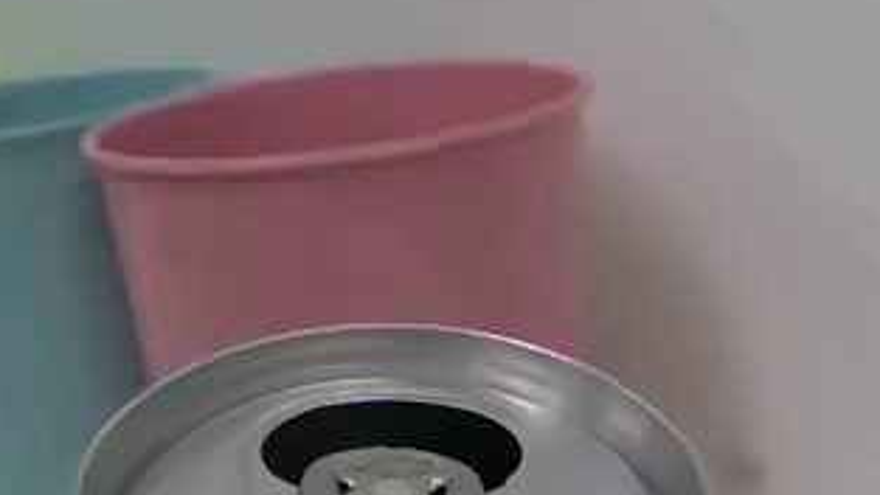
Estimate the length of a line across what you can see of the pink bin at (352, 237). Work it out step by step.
Actual size ≈ 14.4 cm
Opposite edges: (112, 229), (584, 204)
Size in pixels = sqrt((584 - 112)^2 + (229 - 204)^2) = 473 px
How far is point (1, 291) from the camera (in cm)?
40.6
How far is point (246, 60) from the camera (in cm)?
51.2
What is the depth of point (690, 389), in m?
0.449
